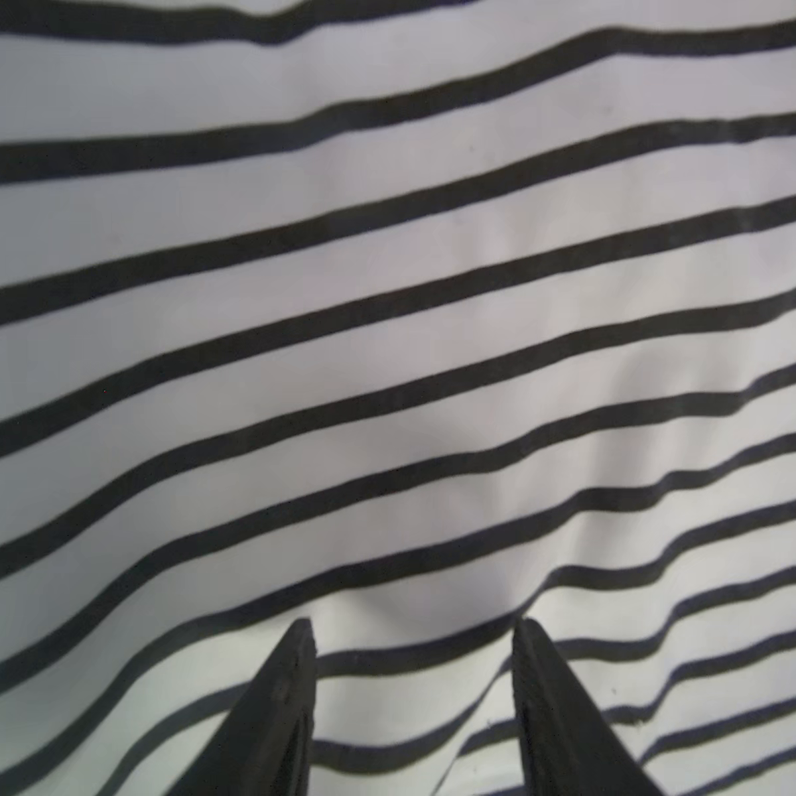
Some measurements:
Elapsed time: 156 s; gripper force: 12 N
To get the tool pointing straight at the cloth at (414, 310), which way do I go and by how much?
0.0 cm to the left / 5.9 cm up.
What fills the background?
striped fabric
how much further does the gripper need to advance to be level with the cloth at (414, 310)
3.3 cm.
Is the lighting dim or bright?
dim
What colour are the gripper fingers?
black
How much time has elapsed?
156 s
